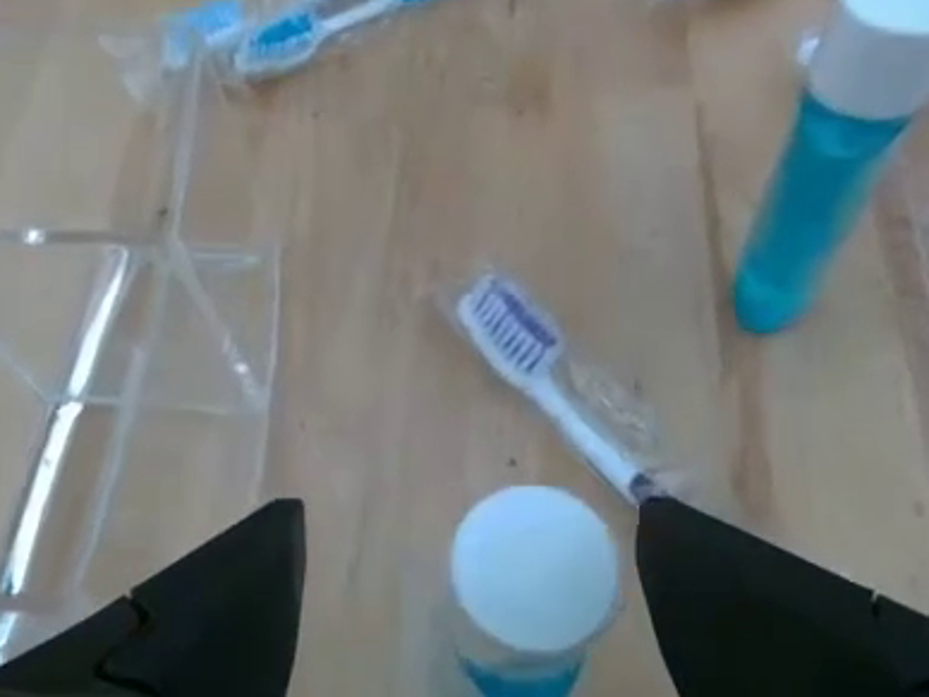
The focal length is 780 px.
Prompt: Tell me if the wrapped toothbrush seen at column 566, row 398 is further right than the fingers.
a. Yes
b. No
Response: a

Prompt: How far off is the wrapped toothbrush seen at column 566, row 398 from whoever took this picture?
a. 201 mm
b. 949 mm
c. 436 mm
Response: a

